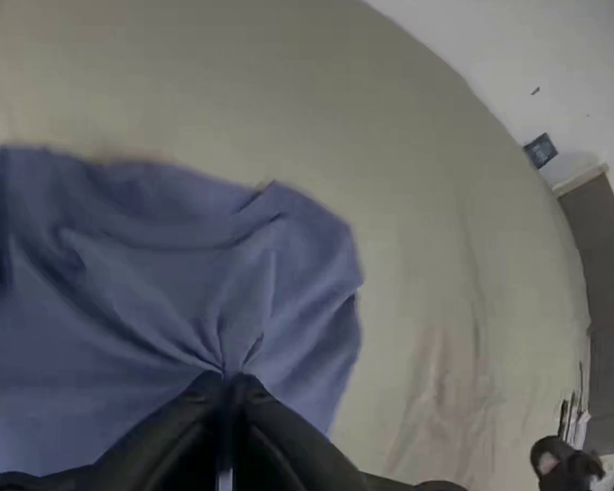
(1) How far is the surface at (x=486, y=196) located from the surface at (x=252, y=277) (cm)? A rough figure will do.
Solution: 48 cm or so.
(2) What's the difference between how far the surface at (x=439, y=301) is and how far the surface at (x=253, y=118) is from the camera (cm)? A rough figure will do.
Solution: The surface at (x=439, y=301) sits 7 cm further back.
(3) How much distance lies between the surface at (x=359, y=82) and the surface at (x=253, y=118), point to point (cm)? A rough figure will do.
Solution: Somewhere around 20 cm.
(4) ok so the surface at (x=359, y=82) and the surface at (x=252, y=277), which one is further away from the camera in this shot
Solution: It's the surface at (x=359, y=82).
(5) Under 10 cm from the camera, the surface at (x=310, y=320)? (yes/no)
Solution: no
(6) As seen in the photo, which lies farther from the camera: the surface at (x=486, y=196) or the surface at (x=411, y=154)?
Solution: The farther one is the surface at (x=486, y=196).
